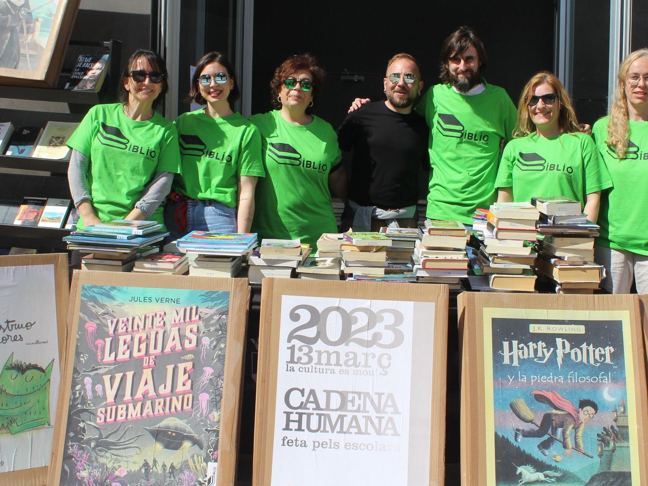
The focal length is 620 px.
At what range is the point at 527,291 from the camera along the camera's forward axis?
8.34ft

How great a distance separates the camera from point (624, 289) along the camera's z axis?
119 inches

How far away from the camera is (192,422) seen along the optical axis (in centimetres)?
224

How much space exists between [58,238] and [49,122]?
2.17ft

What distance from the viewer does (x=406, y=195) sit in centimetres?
340

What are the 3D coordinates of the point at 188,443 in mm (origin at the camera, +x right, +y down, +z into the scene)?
(-485, 715, 2223)

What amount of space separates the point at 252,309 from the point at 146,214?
2.84 feet

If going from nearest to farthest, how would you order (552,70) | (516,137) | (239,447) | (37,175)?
1. (239,447)
2. (516,137)
3. (37,175)
4. (552,70)

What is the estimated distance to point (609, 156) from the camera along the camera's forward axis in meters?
3.03

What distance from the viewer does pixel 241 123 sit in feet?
10.6

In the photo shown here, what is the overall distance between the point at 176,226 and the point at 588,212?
2.07m

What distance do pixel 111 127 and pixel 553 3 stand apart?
15.8 ft

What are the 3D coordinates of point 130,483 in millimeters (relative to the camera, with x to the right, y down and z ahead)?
(-684, 849, 2200)

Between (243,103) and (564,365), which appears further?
(243,103)

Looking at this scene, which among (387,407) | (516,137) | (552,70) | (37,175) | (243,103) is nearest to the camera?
(387,407)

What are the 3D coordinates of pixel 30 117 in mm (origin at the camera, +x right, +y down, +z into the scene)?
(-1725, -737, 3602)

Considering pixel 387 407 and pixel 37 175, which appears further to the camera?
pixel 37 175

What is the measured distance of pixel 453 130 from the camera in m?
3.26

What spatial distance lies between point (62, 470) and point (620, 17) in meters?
3.93

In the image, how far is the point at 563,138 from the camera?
9.94ft

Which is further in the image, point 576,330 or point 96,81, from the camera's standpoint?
point 96,81

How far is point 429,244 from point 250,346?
34.5 inches

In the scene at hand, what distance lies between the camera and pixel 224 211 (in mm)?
3180
